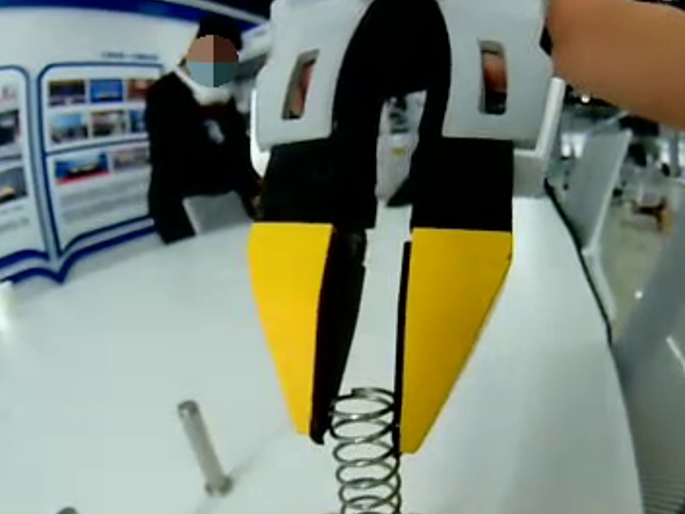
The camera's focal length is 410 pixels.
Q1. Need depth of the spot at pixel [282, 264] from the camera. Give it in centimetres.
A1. Maybe 8.7 cm.

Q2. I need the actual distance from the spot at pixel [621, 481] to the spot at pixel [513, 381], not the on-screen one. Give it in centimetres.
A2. Roughly 12.4 cm in a straight line.

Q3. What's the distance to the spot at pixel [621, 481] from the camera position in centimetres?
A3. That's 15.7 cm.

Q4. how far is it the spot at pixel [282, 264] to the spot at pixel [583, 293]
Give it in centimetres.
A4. 46.3 cm

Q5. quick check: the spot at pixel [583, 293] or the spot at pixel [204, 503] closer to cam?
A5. The spot at pixel [204, 503] is closest.

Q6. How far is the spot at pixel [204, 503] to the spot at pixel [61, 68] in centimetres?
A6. That's roughly 255.8 cm.

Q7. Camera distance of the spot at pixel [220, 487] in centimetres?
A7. Approximately 19.7 cm.

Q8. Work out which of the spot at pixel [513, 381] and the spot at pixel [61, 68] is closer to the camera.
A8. It looks like the spot at pixel [513, 381] is nearer.

